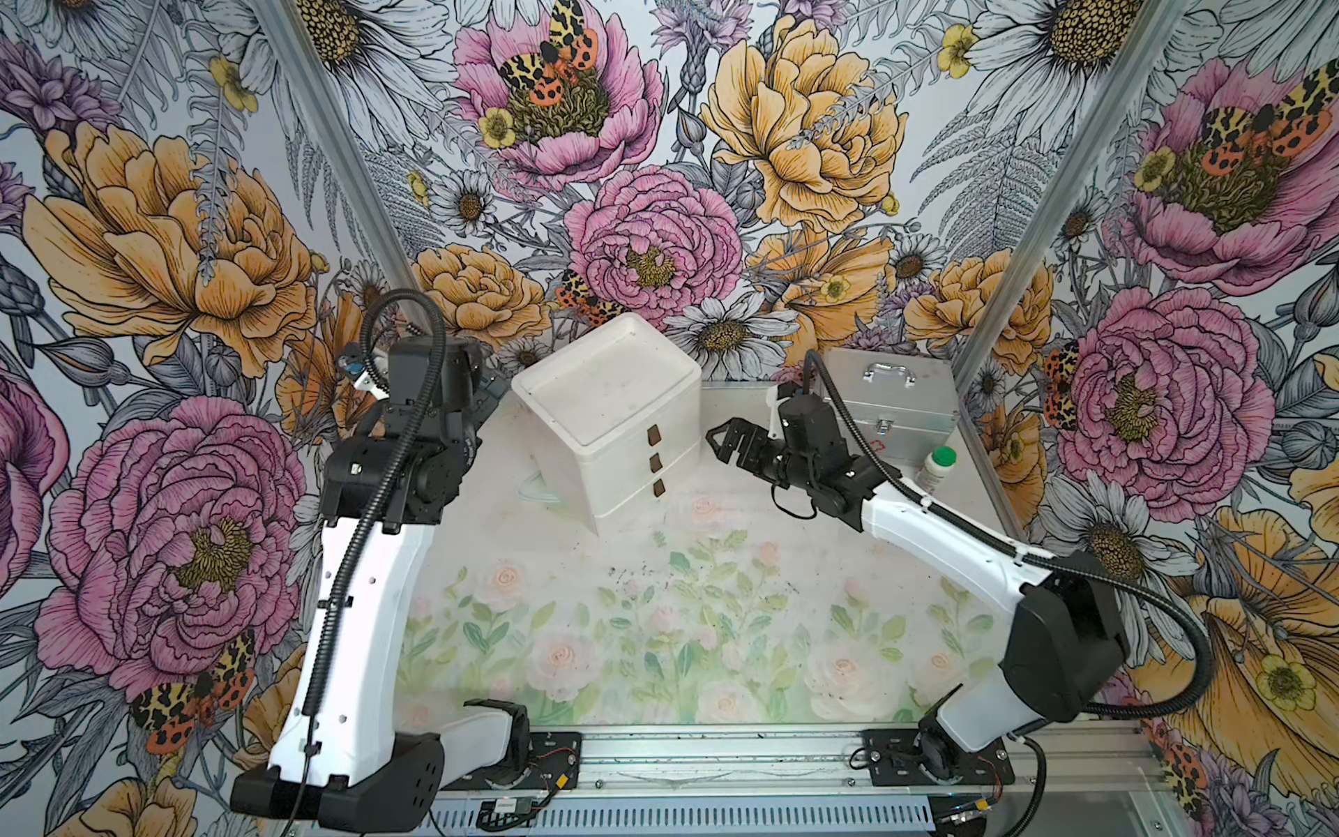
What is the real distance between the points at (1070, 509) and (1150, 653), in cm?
24.3
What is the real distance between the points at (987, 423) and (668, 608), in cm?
81.8
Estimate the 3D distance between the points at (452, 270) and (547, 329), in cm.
21.5
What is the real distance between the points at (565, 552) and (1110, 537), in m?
0.904
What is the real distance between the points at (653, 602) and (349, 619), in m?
0.585
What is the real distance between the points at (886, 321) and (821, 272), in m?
0.209
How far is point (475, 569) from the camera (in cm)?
95.1
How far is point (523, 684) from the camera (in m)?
0.821
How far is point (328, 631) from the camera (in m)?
0.368
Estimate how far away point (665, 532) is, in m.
0.993
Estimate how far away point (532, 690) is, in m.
0.824
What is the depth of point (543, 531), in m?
1.031
